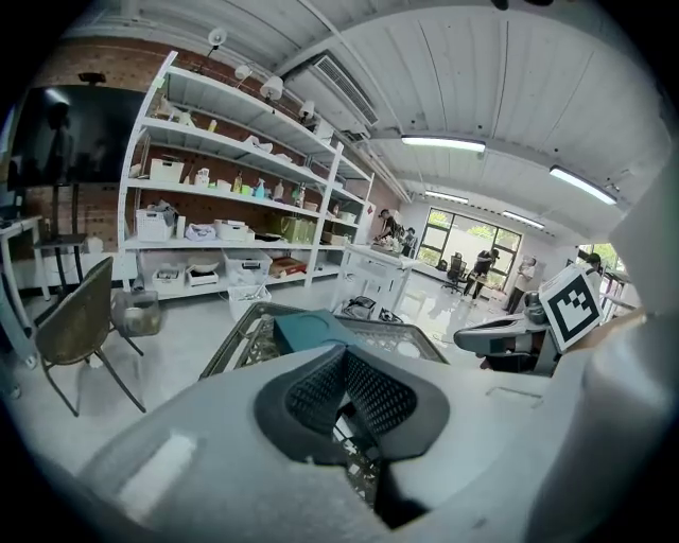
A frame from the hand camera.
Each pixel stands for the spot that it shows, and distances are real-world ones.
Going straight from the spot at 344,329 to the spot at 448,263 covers 19.6ft.
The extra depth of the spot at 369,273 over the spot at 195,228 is 1.8ft.
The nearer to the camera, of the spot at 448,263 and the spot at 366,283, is the spot at 366,283.
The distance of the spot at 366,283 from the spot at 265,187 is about 6.2ft.
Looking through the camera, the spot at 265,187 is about 6.0ft away.
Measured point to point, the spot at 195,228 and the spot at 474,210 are 22.1ft apart.
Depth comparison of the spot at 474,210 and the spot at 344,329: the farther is the spot at 474,210.
